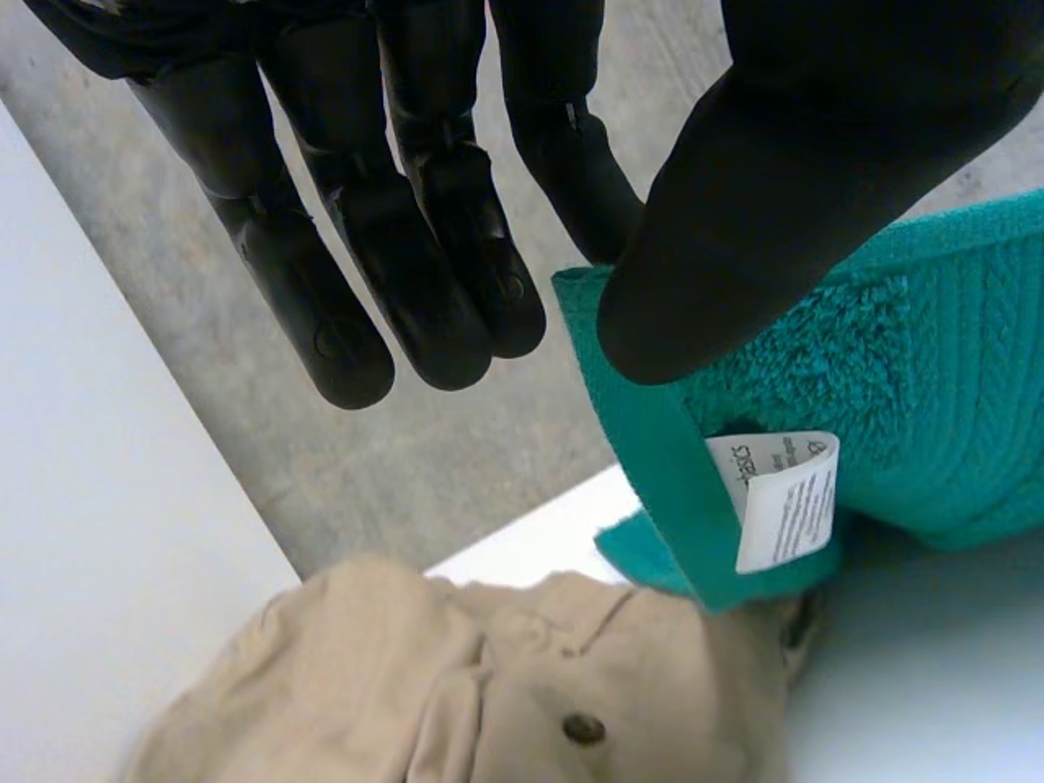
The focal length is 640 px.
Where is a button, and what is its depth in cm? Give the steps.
Pixel: (584, 728)
Edge pixels: (561, 724), (604, 735)
Size in pixels = sqrt((604 - 561)**2 + (735 - 724)**2) = 44 px
Actual size ~ 1.6 cm
Depth = focal length * actual size / size in pixels = 640 * 1.6 / 44 = 23.3 cm
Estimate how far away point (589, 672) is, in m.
0.286
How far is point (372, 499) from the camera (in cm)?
62.7
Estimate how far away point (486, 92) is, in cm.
58.7
